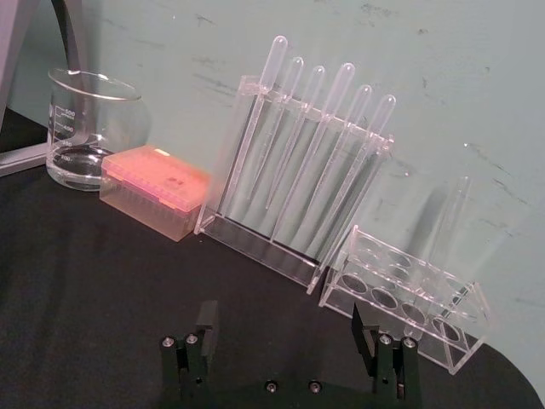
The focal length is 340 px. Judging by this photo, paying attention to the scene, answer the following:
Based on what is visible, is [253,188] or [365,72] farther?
[253,188]

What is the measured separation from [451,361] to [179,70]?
455mm

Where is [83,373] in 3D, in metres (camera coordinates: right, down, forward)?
(-0.127, 0.115, 0.226)

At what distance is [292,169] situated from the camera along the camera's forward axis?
411 mm

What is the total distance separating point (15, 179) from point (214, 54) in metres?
0.264

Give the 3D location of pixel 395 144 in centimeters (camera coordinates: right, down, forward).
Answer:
(13.7, -6.6, 36.5)

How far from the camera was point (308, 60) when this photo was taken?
1.187 feet

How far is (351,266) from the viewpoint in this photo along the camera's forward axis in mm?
368

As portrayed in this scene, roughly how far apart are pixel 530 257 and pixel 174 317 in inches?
14.89

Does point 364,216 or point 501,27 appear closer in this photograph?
point 501,27

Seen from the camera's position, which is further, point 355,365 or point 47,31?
point 47,31

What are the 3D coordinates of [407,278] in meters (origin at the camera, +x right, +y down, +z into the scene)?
(0.153, 0.082, 0.374)

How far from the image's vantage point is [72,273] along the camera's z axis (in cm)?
29.0

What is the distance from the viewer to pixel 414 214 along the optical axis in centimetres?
38.6

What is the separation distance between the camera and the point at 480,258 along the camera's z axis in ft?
1.251

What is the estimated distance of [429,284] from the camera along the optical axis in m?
0.378

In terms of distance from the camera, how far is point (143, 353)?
252 millimetres

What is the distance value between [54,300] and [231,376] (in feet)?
0.497

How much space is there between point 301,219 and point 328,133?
11.4 cm

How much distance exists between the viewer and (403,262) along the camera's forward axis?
0.389 m

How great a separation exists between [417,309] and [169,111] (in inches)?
15.23
